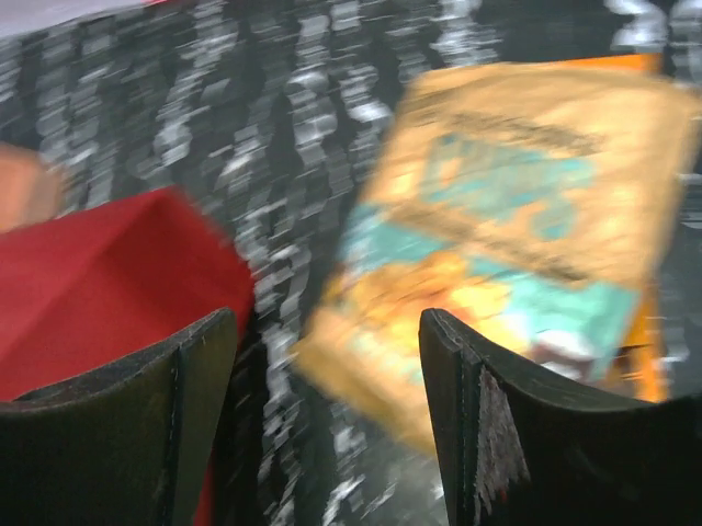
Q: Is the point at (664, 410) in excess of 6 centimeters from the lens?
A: no
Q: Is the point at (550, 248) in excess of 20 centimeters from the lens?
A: yes
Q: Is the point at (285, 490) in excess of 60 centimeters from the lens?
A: no
